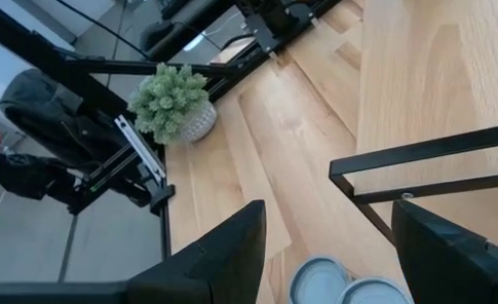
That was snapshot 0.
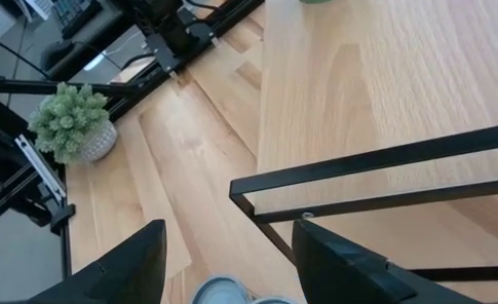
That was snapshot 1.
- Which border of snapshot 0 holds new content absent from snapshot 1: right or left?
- Left.
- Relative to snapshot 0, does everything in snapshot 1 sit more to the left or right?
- Left.
